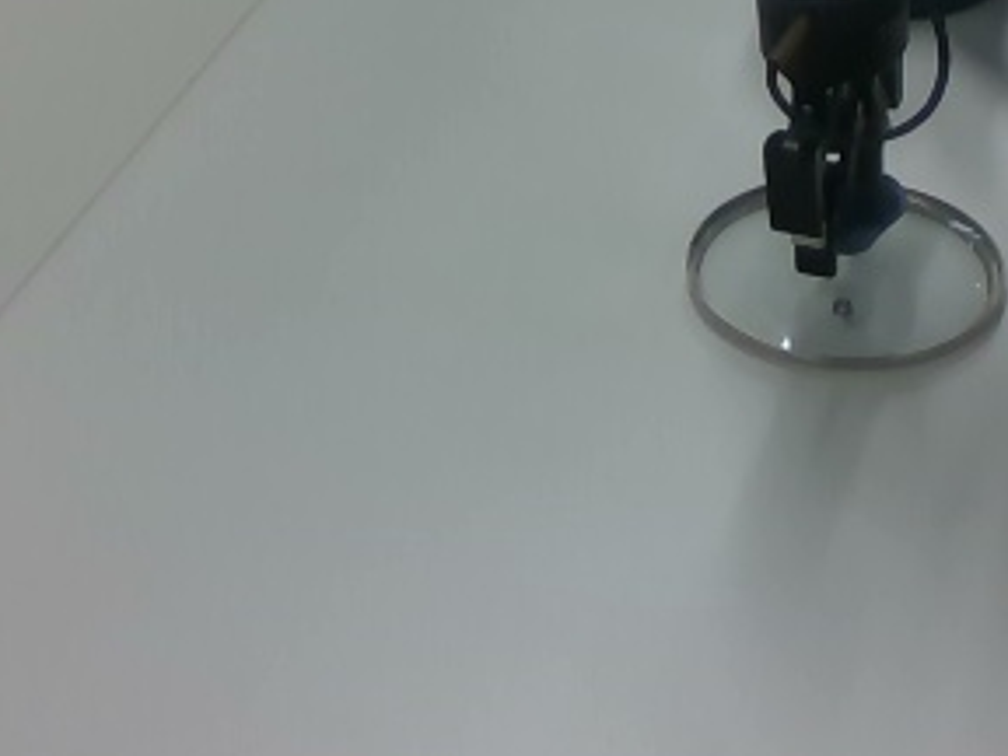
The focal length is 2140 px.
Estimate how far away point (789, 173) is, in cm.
106.5
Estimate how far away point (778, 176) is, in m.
1.069
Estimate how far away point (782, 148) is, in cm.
105.9
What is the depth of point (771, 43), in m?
1.068
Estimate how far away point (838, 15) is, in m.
1.035
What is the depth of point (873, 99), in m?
1.113
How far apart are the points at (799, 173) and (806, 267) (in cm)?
8.1
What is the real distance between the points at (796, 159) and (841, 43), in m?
0.061
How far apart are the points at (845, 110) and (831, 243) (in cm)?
7.3
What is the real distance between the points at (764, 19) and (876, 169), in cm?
14.7
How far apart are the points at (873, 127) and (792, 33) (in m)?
0.120
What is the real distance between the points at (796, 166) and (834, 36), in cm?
6.7
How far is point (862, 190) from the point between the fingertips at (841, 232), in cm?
3.5
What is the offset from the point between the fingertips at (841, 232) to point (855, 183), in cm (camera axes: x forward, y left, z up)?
2.0, -1.2, 2.7
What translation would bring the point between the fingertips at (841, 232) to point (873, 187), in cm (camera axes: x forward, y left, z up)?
1.6, -2.1, 2.5
